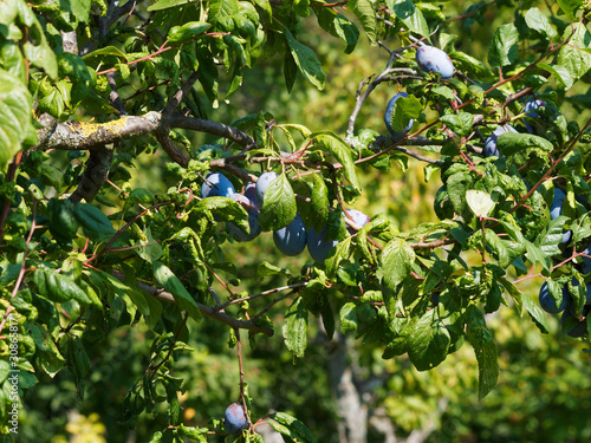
<question>What does the blue plum at column 251, row 220 measure across?</question>
<answer>I'd put it at 3.1 centimeters.</answer>
<question>how long is the green leaf at column 482, row 350</question>
<answer>Approximately 7.8 centimeters.</answer>
<question>I'm wondering whether the purple plum at column 390, row 115 is less wide than 7 centimeters. Answer yes or no.</question>
<answer>Yes</answer>
<question>I'd like the distance from the camera to the green leaf at column 482, row 350.</question>
<answer>I'd say 90.0 centimeters.</answer>
<question>From where this photo was taken, how far away is the cluster of plums at column 283, row 235?</question>
<answer>98.7 centimeters.</answer>
<question>how far is it the thick branch at column 128, row 129 to the tree branch at column 203, row 310</question>
<answer>Looks like 19.2 centimeters.</answer>
